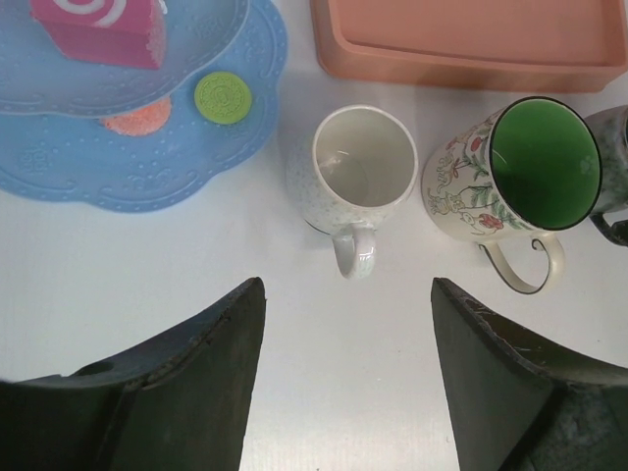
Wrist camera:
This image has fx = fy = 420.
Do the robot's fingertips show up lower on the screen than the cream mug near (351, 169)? yes
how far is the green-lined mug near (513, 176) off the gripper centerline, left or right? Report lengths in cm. right: 15.5 cm
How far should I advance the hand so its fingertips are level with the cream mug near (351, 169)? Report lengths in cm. 20.3 cm
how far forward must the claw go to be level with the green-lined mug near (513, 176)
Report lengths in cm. 21.6 cm
